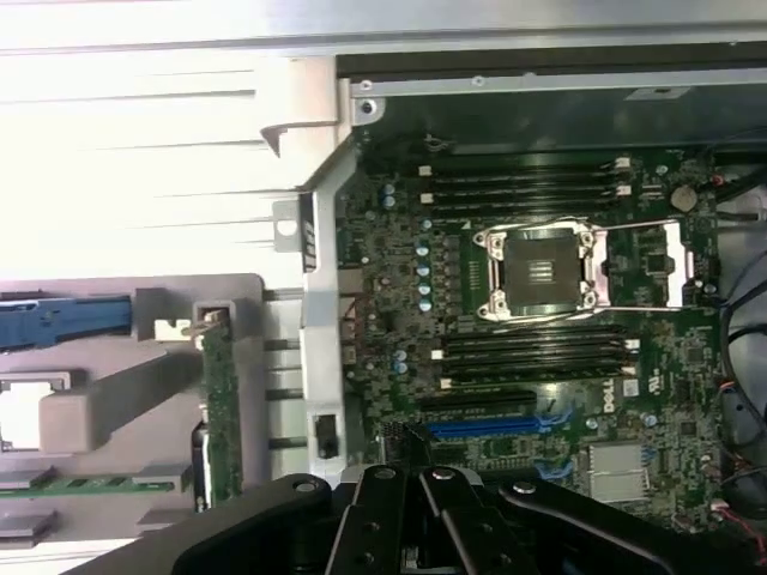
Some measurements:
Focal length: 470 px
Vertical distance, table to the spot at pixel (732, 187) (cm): 0.0
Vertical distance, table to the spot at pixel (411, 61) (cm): 16.6
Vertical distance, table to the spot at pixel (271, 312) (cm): 0.0
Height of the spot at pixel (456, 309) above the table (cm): 1.8
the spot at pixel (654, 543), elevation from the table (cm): 29.4
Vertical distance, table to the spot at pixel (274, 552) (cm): 28.2
